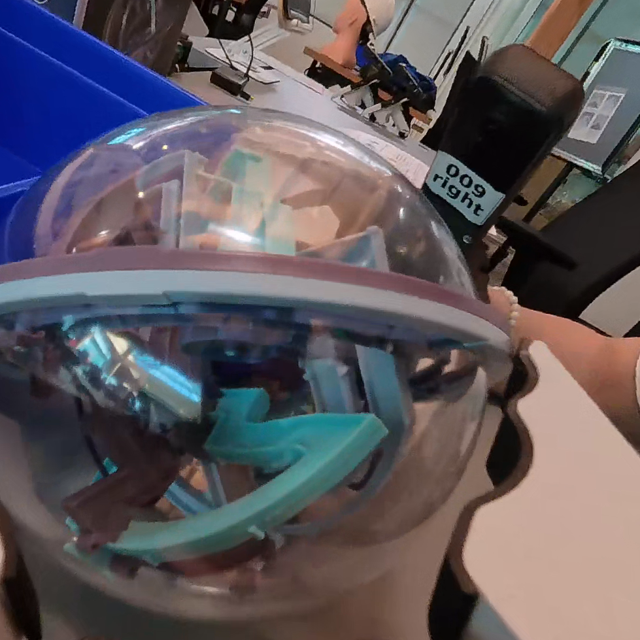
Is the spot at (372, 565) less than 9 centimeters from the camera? no
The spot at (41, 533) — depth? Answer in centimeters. around 11.4 centimeters
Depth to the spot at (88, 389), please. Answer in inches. around 4.1 inches
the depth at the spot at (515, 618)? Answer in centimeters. around 6.5 centimeters
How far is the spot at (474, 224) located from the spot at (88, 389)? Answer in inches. around 9.7 inches
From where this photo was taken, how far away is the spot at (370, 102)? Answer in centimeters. around 178.0 centimeters
